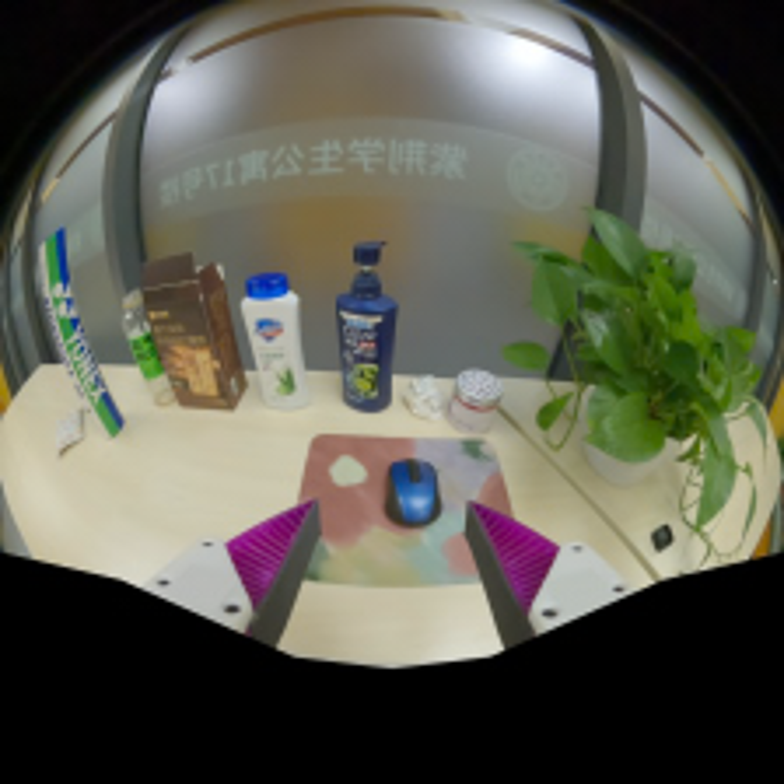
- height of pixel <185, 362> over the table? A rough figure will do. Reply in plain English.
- Its height is 10 centimetres.
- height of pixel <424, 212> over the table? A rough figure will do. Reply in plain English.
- It's 27 centimetres up.
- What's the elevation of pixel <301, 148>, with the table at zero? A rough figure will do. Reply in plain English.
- It's 39 centimetres up.
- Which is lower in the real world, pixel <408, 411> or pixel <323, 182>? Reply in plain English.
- Pixel <408, 411> is lower.
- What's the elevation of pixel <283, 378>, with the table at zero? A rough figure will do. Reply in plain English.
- It's 6 centimetres up.
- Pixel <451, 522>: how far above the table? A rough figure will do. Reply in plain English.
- It's 0 centimetres up.
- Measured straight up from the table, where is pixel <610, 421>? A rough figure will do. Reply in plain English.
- It's 18 centimetres up.
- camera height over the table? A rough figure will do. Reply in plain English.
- It's 32 centimetres up.
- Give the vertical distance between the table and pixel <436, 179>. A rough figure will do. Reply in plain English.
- Its height is 33 centimetres.
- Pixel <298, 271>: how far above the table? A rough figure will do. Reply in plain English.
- It's 15 centimetres up.
